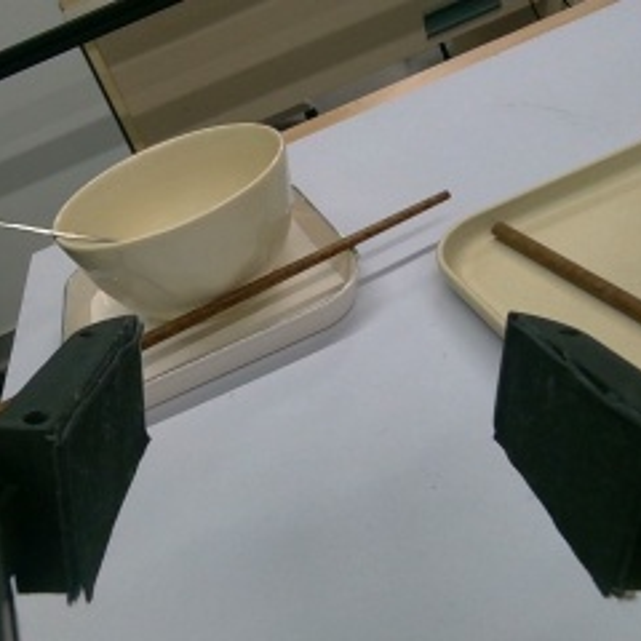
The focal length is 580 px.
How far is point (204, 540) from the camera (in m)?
0.198
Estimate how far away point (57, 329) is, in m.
0.351
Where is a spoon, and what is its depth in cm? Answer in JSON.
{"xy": [54, 233], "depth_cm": 27.1}
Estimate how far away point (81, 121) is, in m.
1.350
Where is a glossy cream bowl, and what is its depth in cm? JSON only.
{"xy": [172, 182], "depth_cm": 33.7}
